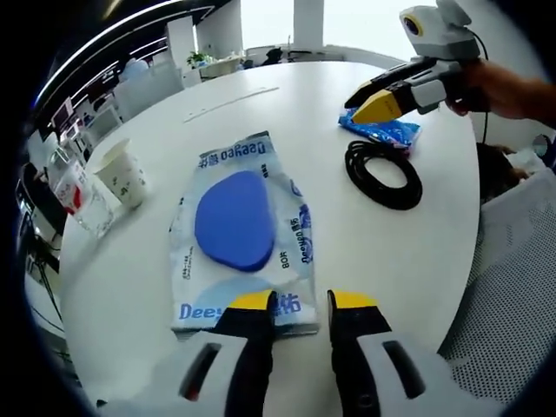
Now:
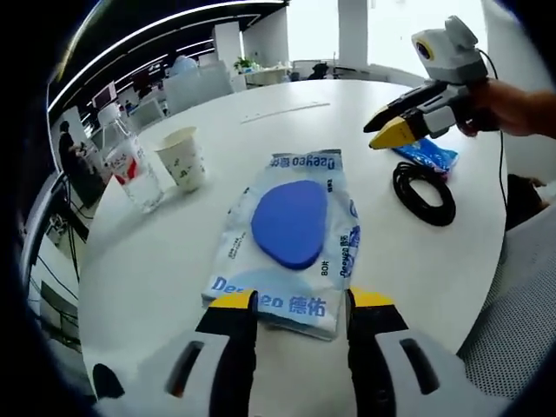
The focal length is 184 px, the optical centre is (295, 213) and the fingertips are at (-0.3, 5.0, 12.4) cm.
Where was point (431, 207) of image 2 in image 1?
[392, 188]
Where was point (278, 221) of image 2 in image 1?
[221, 223]
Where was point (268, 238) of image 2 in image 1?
[217, 246]
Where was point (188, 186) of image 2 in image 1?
[132, 202]
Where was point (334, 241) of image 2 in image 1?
[284, 228]
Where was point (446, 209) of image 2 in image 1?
[412, 189]
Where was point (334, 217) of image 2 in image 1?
[278, 203]
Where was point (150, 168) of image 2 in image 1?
[95, 190]
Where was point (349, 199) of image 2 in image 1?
[289, 179]
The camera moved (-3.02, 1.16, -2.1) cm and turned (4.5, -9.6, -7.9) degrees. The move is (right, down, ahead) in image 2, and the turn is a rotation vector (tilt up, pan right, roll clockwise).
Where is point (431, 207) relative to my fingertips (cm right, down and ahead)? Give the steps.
Match in image 1: (392, 188)
Lens distortion: too large to triangulate
Depth by eye ≈ 18.6 cm
Right of the camera ≈ 17.0 cm
Down from the camera ≈ -0.9 cm
Offset = (right, down, depth) − fingertips = (17.0, -0.9, 18.6) − (-0.3, 5.0, 12.4) = (17.3, -5.9, 6.2) cm
Would the fingertips close on that exact spot? no
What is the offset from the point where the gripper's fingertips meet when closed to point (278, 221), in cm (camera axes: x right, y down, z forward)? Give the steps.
Match in image 1: (221, 223)
Lens distortion: too large to triangulate
Depth by eye ≈ 18.4 cm
Right of the camera = (x − centre x) × depth / focal length = (278 − 295) × 18.4 / 184 = -1.7 cm
Down from the camera = (y − centre y) × depth / focal length = (221 − 213) × 18.4 / 184 = 0.8 cm
Offset = (right, down, depth) − fingertips = (-1.7, 0.8, 18.4) − (-0.3, 5.0, 12.4) = (-1.4, -4.2, 6.0) cm
Would the fingertips close on that exact spot? no
